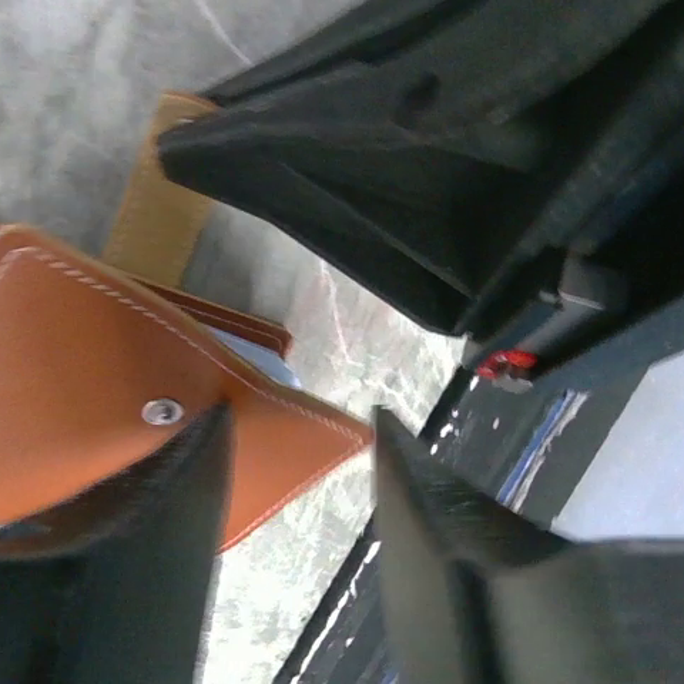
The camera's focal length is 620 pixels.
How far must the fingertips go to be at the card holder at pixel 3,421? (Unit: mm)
The card holder at pixel 3,421 is 66 mm away.
